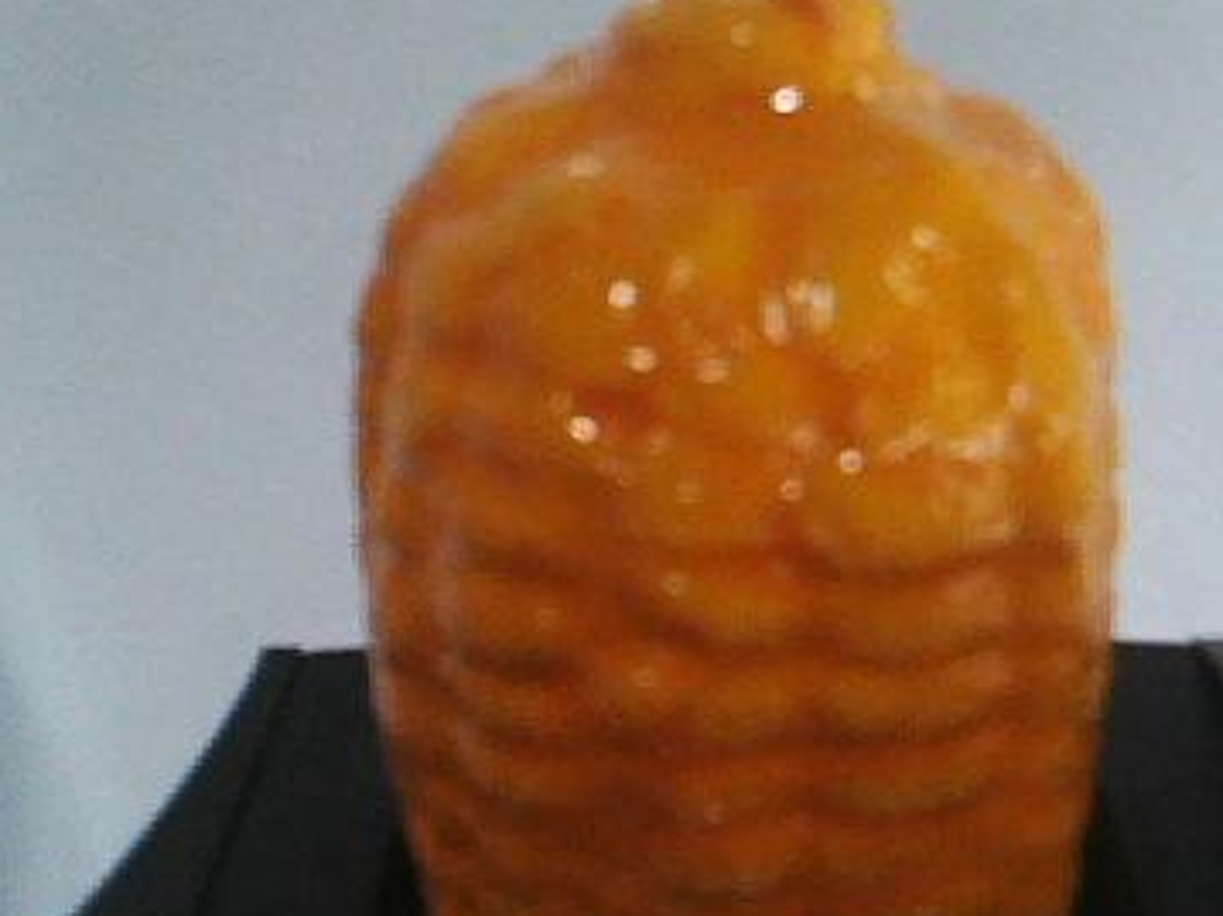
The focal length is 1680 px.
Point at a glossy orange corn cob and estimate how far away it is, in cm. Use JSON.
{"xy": [743, 428], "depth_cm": 8.0}
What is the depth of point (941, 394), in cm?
8.2
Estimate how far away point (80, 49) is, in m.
0.22
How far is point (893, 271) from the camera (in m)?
0.08
